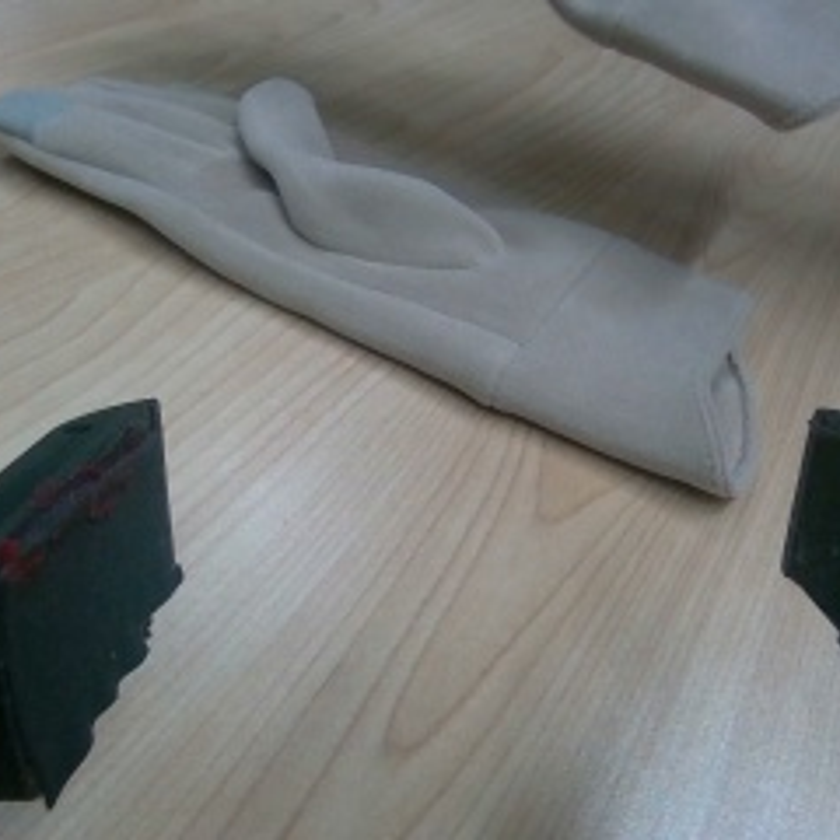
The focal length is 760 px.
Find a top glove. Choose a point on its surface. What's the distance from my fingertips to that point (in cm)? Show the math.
Where the fingertips would meet: at (474, 471), depth ≈ 11.4 cm
Top glove: at (519, 306), depth ≈ 20.4 cm
Forward = object depth - fingertip depth = 20.4 - 11.4 = 9.0 cm
Right of the fingertips ≈ 2.0 cm
Down from the fingertips ≈ -3.8 cm
Straight-line distance = √(forward² + right² + down²) = √(9.0² + 2.0² + (-3.8)²) = 10.0 cm
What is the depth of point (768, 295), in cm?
23.7
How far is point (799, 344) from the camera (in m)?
0.219
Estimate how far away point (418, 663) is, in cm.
13.4
